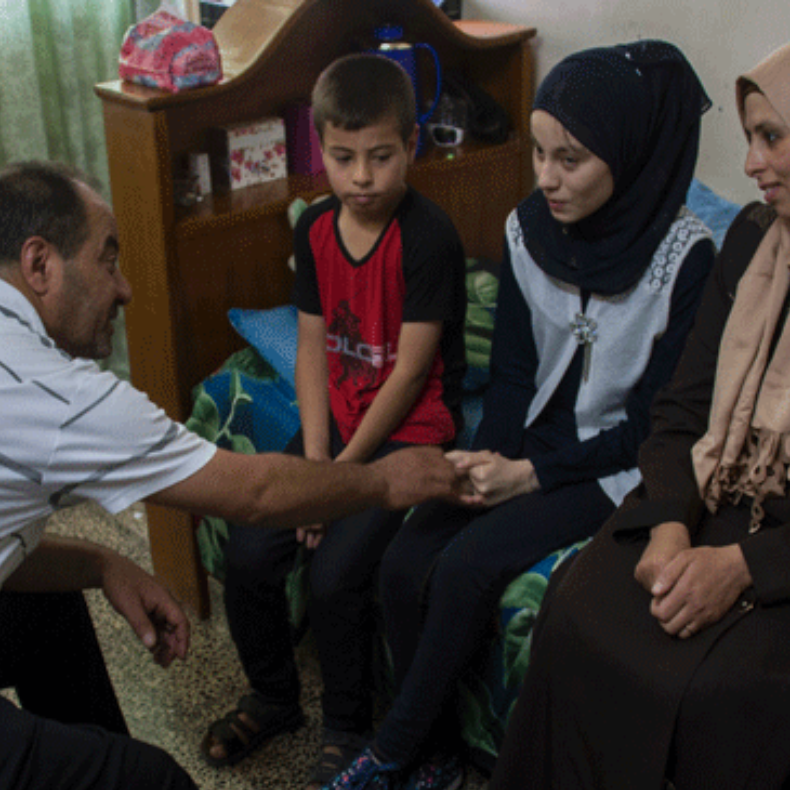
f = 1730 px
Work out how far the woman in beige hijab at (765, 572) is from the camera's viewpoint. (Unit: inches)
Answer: 91.3 in
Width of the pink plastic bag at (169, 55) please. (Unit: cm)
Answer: 17.6 cm
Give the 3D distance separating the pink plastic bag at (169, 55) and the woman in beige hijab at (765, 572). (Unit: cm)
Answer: 142.2 cm
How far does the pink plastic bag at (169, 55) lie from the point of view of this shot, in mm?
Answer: 3015 mm
